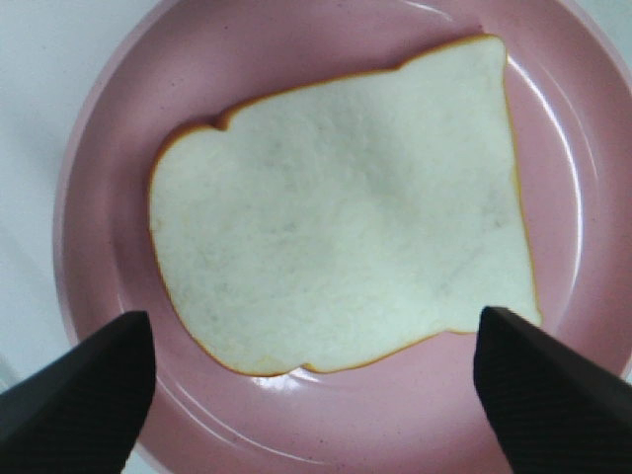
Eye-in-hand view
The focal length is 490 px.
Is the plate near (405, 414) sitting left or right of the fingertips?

right

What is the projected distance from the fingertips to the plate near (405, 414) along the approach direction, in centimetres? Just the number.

5.8

